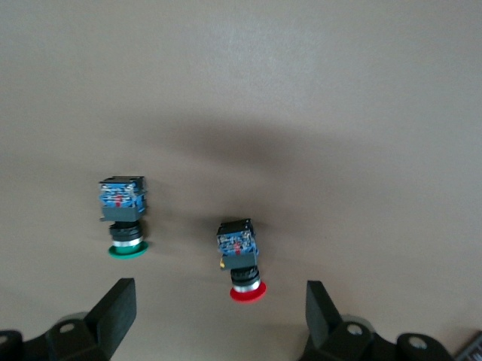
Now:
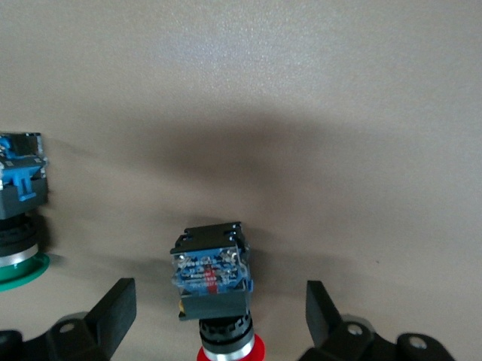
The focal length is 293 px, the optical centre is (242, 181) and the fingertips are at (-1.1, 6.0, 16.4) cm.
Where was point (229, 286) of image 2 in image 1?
[246, 251]
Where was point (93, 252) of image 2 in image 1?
[169, 238]
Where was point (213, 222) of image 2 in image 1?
[236, 219]
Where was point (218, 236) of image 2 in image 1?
[239, 226]
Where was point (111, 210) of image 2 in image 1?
[179, 216]
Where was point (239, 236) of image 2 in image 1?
[250, 226]
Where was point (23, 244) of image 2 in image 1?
[138, 234]
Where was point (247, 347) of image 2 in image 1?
[256, 283]
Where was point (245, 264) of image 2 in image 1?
[254, 239]
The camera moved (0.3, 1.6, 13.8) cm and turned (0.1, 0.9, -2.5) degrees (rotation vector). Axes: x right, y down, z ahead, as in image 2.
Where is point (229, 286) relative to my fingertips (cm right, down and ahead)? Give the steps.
In image 1: (246, 251)
Lens distortion: small, but there's too little parallax to triangulate reliably
Depth by eye: about 13.9 cm
Right of the camera = (x - centre x) * depth / focal length = (229 - 242) * 13.9 / 293 = -0.6 cm
Down from the camera = (y - centre y) * depth / focal length = (286 - 181) * 13.9 / 293 = 5.0 cm
Offset = (right, down, depth) - fingertips = (-0.6, 5.0, 13.9) - (-1.1, 6.0, 16.4) = (0.5, -1.0, -2.5) cm
Between the fingers? maybe
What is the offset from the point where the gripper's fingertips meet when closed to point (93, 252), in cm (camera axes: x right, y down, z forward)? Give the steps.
In image 1: (169, 238)
Lens distortion: small
Corrected for the turn = (169, 238) rotated by (-0.1, -0.9, 2.5) degrees = (162, 235)
Shift in x = 162 - 93 = 69 px
Pixels from centre = 162 - 242 = -80 px
Depth = (focal length * move right - pixels from centre * move ahead) / shift = (293 * 0.3 - (-80) * 13.8) / 69 = (87.9 - (-1104)) / 69 = 1191.9 / 69 = 17.3 cm
Right of the camera: about -9.0 cm
Down from the camera: about 4.2 cm
Offset = (right, down, depth) - fingertips = (-9.0, 4.2, 17.3) - (-1.1, 6.0, 16.4) = (-7.9, -1.8, 0.9) cm
Between the fingers? no
